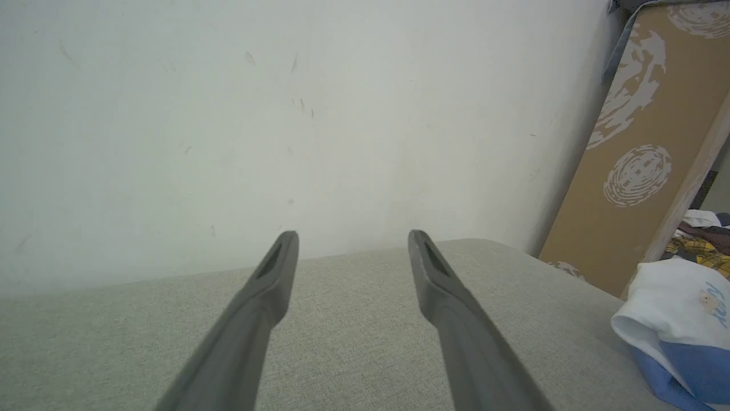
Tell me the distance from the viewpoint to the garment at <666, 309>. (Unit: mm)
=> Approximately 257 mm.
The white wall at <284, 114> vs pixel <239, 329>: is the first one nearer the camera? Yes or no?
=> no
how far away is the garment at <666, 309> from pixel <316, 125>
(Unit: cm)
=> Somewhere around 49.0 cm.
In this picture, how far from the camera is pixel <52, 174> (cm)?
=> I'd say 33.4 cm.
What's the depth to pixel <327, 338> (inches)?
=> 9.7 in or so.
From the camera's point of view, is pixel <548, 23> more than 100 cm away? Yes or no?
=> no
